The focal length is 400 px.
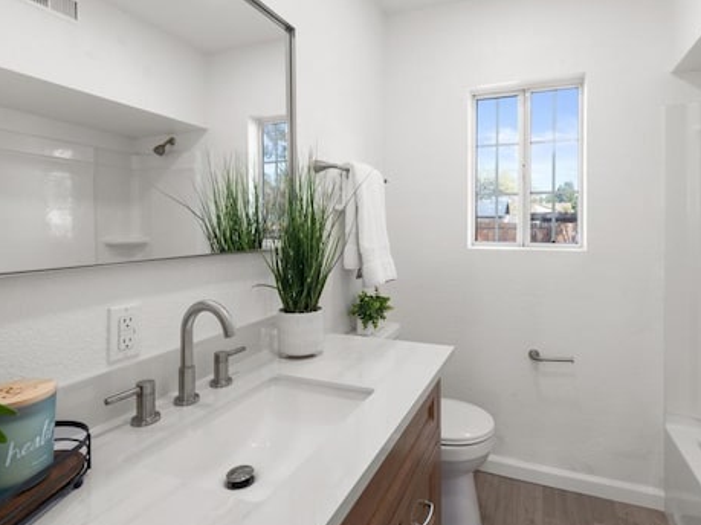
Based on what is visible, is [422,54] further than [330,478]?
Yes

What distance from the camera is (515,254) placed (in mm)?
2052

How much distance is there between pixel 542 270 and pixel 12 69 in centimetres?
207

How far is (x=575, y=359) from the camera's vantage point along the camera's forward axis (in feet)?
6.42

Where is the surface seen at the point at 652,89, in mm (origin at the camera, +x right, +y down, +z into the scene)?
(1423, -816, 1710)

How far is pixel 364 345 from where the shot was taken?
1.44 meters

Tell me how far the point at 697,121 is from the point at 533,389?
1503mm

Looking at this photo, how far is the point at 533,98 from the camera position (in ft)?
6.80

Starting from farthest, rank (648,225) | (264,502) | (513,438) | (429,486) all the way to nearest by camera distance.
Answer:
(513,438)
(648,225)
(429,486)
(264,502)

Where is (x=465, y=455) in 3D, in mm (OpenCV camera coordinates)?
(473, 779, 1639)

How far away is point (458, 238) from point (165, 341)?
1574mm

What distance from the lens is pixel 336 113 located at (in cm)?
180

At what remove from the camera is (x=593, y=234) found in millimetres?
1877

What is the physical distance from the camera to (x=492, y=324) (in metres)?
2.13

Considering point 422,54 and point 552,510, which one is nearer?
point 552,510

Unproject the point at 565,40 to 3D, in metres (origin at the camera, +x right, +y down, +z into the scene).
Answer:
(1.09, -1.12, 1.86)

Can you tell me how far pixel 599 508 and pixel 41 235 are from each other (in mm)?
2378

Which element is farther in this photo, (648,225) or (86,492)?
(648,225)

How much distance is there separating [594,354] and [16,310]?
2.18 metres

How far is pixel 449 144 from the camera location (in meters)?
2.17

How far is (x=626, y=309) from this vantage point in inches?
72.5

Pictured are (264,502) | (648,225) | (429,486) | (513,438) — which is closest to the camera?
(264,502)

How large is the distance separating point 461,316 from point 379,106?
1291 mm
